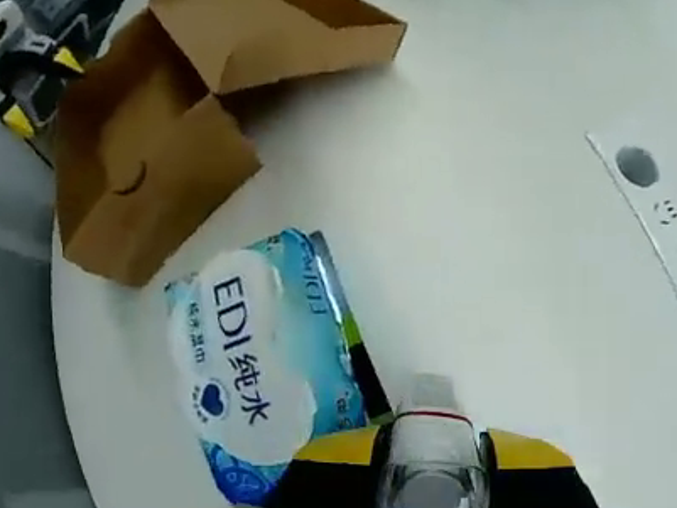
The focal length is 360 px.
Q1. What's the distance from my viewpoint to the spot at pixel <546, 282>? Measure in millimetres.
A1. The camera is separated from the spot at pixel <546, 282> by 201 mm.

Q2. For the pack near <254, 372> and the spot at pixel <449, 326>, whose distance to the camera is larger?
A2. In terms of distance to the camera, between the pack near <254, 372> and the spot at pixel <449, 326> the larger belongs to the spot at pixel <449, 326>.

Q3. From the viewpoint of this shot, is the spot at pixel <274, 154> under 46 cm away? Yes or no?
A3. Yes.

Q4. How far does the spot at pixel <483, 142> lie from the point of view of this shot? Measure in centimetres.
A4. The depth of the spot at pixel <483, 142> is 24.3 cm.

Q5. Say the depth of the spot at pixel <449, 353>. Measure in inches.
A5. The camera is separated from the spot at pixel <449, 353> by 8.0 in.

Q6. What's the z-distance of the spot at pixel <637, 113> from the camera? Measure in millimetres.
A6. From where the picture was taken, the spot at pixel <637, 113> is about 219 mm away.

